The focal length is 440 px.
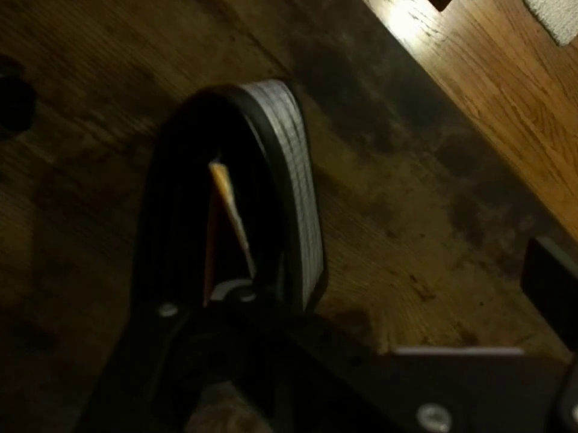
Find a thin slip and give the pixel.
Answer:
[230, 201]

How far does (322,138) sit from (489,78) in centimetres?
96.4

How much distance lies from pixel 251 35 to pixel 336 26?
0.04m

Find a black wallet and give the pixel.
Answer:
(268, 186)

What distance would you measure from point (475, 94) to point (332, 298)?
3.109ft

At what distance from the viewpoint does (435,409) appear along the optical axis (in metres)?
0.07

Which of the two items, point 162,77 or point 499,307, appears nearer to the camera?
point 162,77

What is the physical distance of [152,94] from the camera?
21.6cm

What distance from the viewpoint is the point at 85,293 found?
0.784 feet

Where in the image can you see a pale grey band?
(298, 181)

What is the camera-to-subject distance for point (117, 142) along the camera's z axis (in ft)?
0.72

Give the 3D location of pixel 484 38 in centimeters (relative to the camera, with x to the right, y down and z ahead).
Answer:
(45.6, -41.6, 99.8)

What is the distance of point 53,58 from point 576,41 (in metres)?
1.20

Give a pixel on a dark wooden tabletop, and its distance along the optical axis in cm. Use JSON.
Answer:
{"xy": [377, 240], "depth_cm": 24.9}

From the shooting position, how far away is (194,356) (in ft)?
0.37

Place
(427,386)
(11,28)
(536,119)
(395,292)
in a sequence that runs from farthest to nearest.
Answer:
1. (536,119)
2. (395,292)
3. (11,28)
4. (427,386)

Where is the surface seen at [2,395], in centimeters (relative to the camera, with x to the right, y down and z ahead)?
(-15.1, 9.5, 24.8)

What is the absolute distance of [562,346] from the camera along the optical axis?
0.29 metres

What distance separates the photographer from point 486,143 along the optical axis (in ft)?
0.79

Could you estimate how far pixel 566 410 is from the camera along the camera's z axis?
67mm

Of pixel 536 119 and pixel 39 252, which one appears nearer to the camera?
pixel 39 252
